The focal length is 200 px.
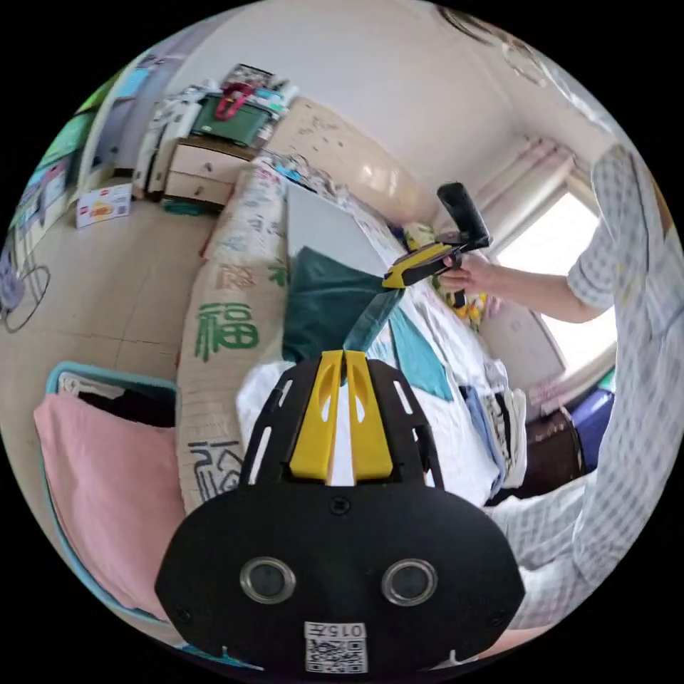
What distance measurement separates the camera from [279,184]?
3.030 feet

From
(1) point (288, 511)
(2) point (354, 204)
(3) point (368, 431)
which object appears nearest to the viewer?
(1) point (288, 511)

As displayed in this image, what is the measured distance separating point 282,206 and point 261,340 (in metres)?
0.752

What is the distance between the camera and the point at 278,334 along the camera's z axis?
0.354m

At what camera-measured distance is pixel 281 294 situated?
428 mm

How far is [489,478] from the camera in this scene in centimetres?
48.1

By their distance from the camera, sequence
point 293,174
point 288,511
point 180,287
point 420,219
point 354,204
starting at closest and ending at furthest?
point 288,511 → point 180,287 → point 293,174 → point 354,204 → point 420,219

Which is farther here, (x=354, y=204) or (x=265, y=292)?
(x=354, y=204)

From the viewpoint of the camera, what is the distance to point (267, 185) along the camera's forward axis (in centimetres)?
80.4

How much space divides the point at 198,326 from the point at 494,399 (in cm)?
91.2

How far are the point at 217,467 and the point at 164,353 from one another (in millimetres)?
752

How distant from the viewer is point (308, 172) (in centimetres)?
122.0

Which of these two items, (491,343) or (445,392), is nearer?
(445,392)

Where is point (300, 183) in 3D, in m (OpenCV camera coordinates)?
(-0.320, -1.224, 1.158)

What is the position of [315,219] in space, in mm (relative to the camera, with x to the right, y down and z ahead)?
(-130, -598, 804)

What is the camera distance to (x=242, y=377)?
27.1 cm

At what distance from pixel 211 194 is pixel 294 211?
1.031 meters

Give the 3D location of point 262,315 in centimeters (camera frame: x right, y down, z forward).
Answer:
(-15.4, -6.4, 35.9)

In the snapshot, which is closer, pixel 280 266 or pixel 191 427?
pixel 191 427

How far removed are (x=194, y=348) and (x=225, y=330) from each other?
6.0cm

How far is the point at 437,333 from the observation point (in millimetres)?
858

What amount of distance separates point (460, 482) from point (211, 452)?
1.721ft

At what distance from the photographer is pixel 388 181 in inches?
72.53
